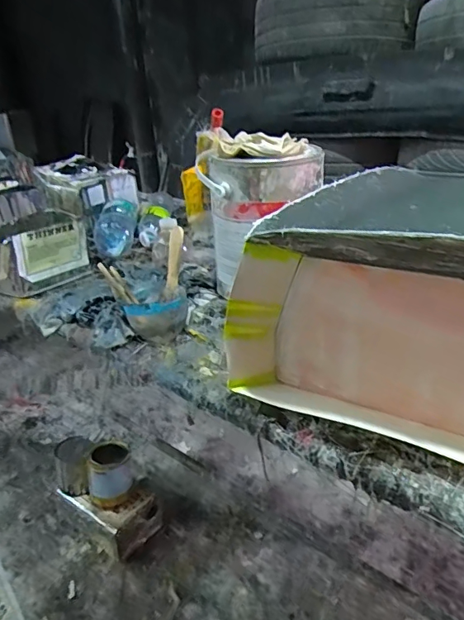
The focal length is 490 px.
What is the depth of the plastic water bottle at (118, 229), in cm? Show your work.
Opposite edges: (115, 199), (115, 259)
True span ≈ 12.9 cm
Span in pixels = 259 − 199 = 60 px
Distance = focal length × true span / span in pixels = 490 × 12.9 / 60 = 105.3 cm
